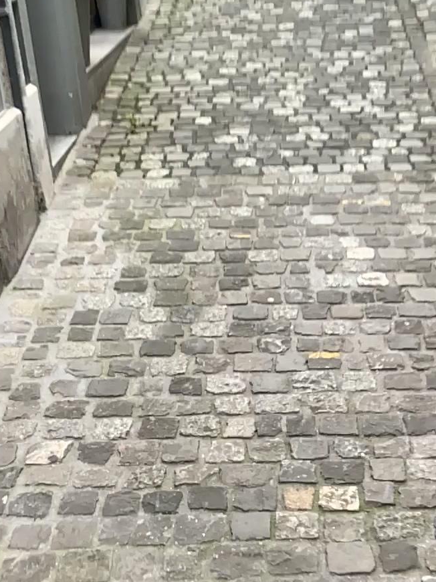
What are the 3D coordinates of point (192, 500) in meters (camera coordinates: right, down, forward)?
(-0.05, 0.46, 2.35)

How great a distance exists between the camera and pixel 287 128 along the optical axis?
4.65 m

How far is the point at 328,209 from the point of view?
12.5 feet

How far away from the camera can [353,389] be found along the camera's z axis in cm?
271

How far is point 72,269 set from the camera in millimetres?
3464

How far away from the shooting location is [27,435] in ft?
8.57

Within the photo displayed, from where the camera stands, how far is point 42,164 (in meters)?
4.12

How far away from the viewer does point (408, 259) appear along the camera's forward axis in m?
3.40

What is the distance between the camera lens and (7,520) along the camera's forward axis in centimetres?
232

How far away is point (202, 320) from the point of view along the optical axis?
10.1ft
